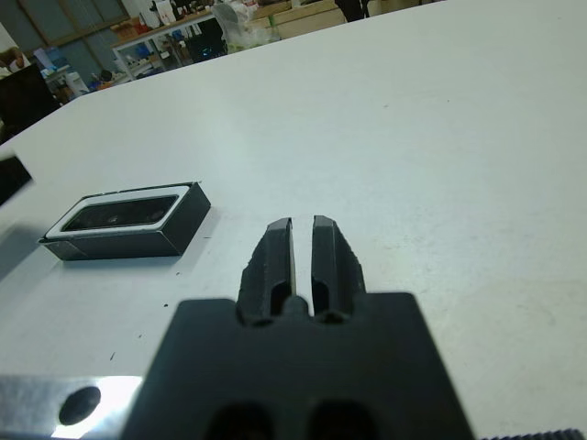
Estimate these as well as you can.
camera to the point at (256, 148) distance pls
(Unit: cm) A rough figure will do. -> 25
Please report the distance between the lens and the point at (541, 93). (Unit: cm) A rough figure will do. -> 20
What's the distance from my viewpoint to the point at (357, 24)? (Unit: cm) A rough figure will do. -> 48
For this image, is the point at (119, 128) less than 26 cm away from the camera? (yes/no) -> no
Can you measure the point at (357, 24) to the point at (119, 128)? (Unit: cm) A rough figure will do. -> 44
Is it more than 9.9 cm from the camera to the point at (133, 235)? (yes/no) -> yes
